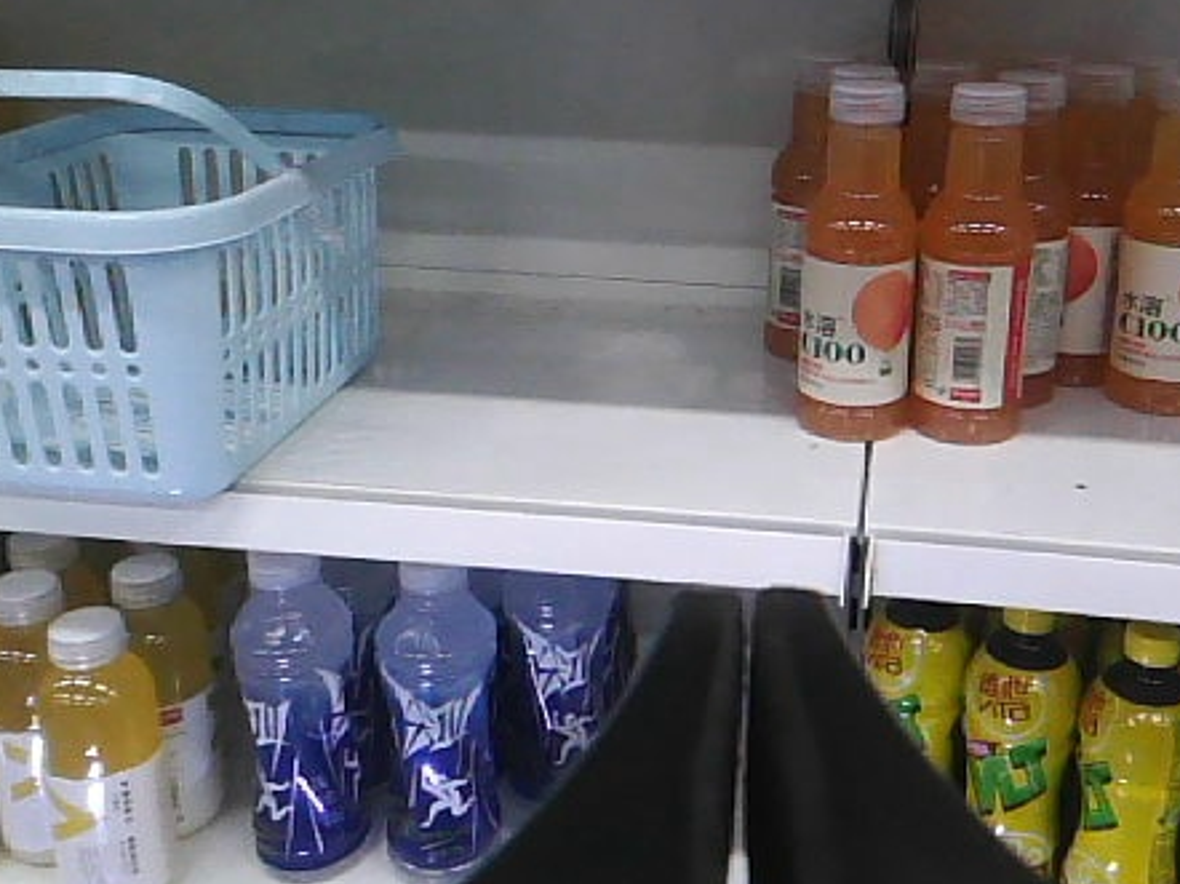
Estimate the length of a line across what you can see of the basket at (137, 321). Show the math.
Real size ≈ 20.1 cm
Edges: (132, 497), (146, 78)
Size in pixels = sqrt((146 - 132)^2 + (497 - 78)^2) = 419 px
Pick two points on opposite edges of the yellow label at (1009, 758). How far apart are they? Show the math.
Real size ≈ 5.6 cm
Edges: (968, 753), (1066, 767)
Size in pixels = sqrt((1066 - 968)^2 + (767 - 753)^2) = 99 px
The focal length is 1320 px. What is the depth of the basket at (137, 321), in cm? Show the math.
Depth = focal length * real size / size in pixels = 1320 * 20.1 / 419 = 63.3 cm
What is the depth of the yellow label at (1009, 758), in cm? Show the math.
Depth = focal length * real size / size in pixels = 1320 * 5.6 / 99 = 74.7 cm
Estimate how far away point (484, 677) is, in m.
0.794
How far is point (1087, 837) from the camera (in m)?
0.759
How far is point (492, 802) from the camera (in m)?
0.834
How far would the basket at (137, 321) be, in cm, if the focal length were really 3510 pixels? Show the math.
Depth = focal length * real size / size in pixels = 3510 * 20.1 / 419 = 168.4 cm
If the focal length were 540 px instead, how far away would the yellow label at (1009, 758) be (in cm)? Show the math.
Depth = focal length * real size / size in pixels = 540 * 5.6 / 99 = 30.5 cm
